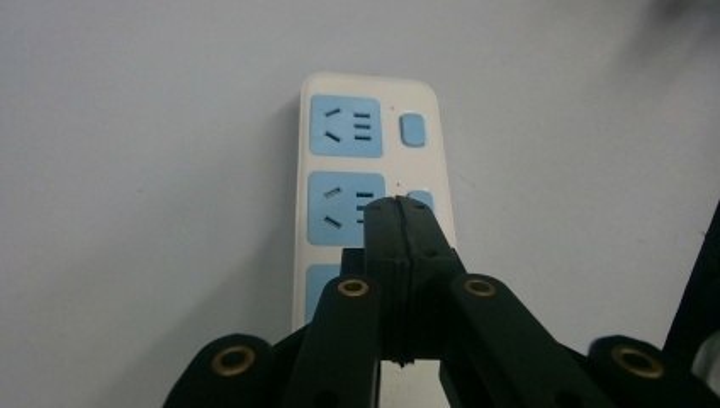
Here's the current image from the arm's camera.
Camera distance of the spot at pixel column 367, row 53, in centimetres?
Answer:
23.3 cm.
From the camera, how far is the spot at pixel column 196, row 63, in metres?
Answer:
0.213 m.
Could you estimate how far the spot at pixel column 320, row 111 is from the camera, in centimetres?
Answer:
18.0 cm.
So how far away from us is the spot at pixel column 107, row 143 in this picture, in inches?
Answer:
7.4 in.
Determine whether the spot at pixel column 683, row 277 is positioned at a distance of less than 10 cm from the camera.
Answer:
Nope.
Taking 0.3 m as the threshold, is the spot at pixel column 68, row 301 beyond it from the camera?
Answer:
Nope.
